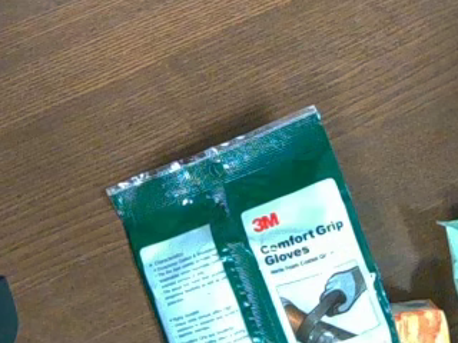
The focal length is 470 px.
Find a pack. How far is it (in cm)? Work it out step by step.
Location: (254, 260)
Edges: (162, 326), (366, 247)
Size in pixels = sqrt((366 - 162)^2 + (326 - 247)^2) = 219 px
Physical size ≈ 13.1 cm
Distance = focal length * physical size / size in pixels = 470 * 13.1 / 219 = 28.1 cm
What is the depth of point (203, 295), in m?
0.277
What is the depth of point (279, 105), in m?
0.313
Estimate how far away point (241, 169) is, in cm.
28.1
